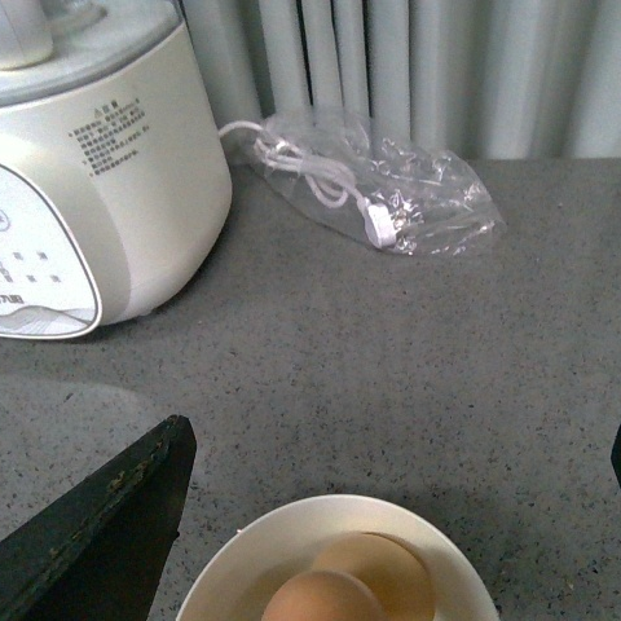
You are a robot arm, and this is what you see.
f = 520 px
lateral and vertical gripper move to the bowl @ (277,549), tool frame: 4 centimetres to the left / 12 centimetres down.
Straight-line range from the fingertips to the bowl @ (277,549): 14 centimetres.
